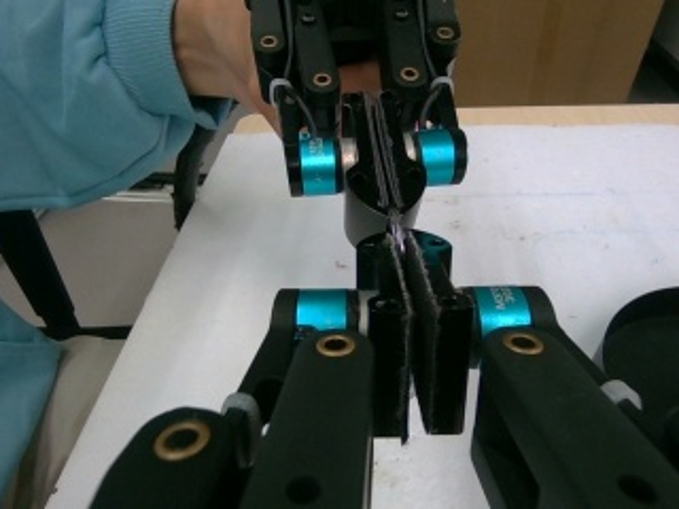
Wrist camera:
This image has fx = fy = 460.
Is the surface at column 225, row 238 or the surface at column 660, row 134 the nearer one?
The surface at column 225, row 238
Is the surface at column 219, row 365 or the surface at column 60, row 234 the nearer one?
The surface at column 219, row 365
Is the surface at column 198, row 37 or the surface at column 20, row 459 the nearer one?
The surface at column 198, row 37
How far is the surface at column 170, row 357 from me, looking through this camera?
Around 312 mm
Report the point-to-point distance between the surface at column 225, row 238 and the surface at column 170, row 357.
Around 122 mm
